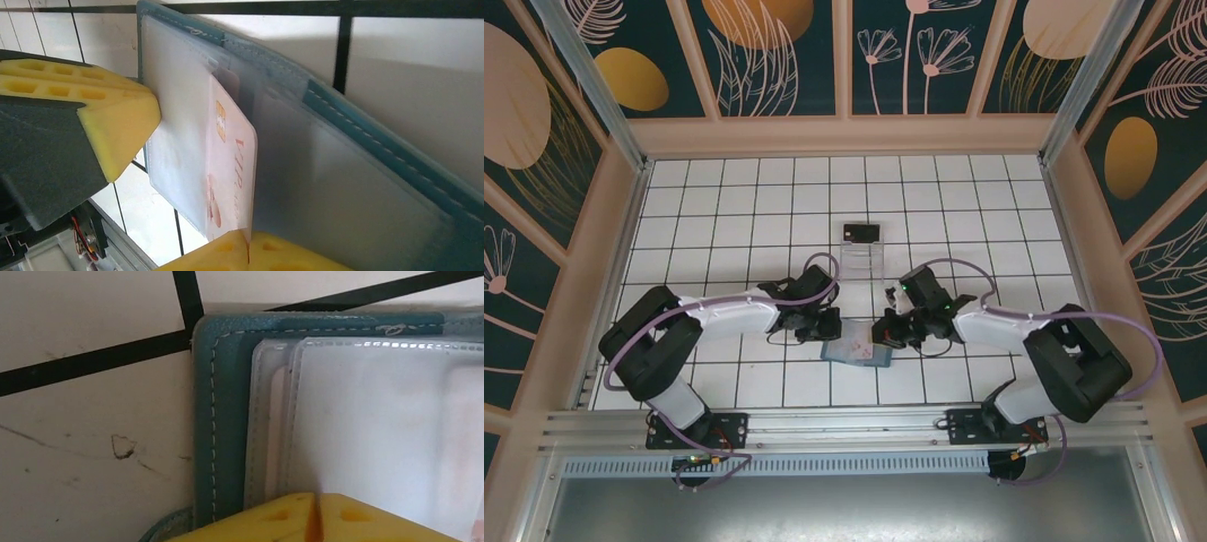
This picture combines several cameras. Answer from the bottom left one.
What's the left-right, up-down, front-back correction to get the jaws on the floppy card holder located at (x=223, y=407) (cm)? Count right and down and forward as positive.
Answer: (-1.8, -2.6, 0.2)
